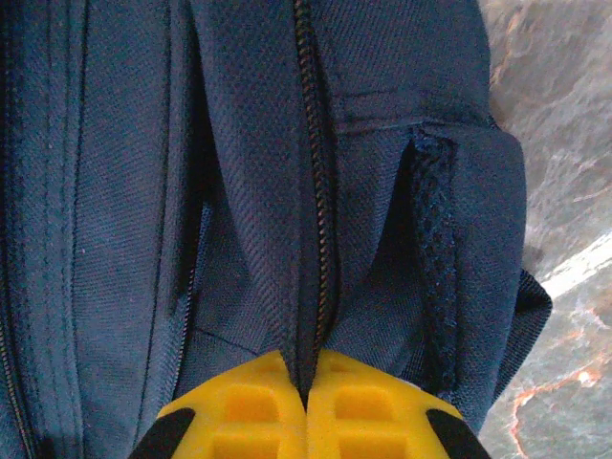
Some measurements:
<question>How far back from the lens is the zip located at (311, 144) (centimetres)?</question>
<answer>8.7 cm</answer>
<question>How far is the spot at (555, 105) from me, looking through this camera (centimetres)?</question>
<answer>11.0 cm</answer>
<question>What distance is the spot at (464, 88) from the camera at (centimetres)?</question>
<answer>10.1 cm</answer>
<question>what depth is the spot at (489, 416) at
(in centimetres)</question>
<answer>16.1 cm</answer>
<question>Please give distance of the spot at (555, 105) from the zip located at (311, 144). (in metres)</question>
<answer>0.078 m</answer>
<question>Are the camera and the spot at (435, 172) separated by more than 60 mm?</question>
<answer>yes</answer>
